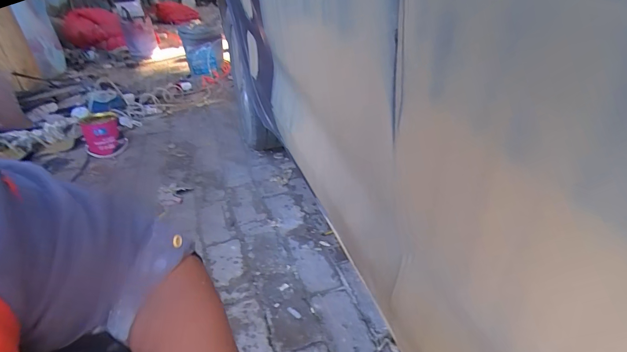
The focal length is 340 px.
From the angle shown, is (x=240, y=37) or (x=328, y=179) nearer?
(x=328, y=179)

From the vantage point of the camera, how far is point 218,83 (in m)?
2.120

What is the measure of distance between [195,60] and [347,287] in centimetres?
177.4

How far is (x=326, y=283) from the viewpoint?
892mm

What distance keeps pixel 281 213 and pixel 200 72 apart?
1.443 m

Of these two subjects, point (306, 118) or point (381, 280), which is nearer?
point (381, 280)

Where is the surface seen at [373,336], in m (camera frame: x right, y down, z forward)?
(0.136, 0.367, 0.774)

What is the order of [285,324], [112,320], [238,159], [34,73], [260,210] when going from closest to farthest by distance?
[112,320]
[285,324]
[260,210]
[238,159]
[34,73]

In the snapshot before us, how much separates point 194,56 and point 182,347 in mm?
2071

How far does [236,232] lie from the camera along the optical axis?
1059mm

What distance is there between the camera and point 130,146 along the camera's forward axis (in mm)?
1534

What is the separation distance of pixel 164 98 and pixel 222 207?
1.042 meters

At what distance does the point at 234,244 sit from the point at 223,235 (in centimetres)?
7.3

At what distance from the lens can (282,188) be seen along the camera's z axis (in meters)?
1.249

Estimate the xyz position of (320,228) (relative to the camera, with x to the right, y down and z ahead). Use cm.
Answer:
(2.3, 16.7, 107.7)

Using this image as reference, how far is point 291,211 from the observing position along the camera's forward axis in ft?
3.738

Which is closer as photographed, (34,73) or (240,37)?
(240,37)

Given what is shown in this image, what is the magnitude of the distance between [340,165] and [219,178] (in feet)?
2.864

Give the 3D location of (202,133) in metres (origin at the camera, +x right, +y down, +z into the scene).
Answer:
(-0.528, -0.203, 1.621)

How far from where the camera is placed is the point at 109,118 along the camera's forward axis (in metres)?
1.469

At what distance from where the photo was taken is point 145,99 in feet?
5.850

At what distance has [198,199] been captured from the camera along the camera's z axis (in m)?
1.210

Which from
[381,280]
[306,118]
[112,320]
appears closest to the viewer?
[112,320]
